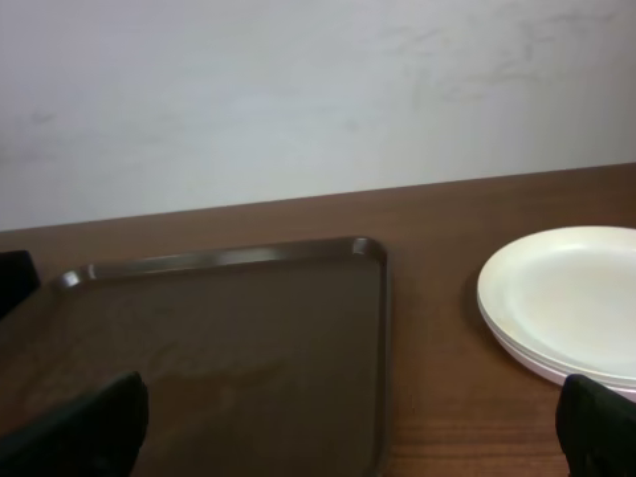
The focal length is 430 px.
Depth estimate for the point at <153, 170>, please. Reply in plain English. In camera coordinates, the point at <153, 170> has a depth of 66.7 centimetres.
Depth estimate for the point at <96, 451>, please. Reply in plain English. In camera coordinates, the point at <96, 451> has a depth of 8.2 centimetres.
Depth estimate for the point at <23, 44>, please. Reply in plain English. In camera coordinates, the point at <23, 44> has a depth of 60.9 centimetres.
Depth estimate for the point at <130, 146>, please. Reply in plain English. In camera coordinates, the point at <130, 146> has a depth of 65.4 centimetres.
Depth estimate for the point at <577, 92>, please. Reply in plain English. In camera coordinates, the point at <577, 92> has a depth of 51.1 centimetres.
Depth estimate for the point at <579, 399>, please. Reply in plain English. In camera coordinates, the point at <579, 399> has a depth of 8.3 centimetres.
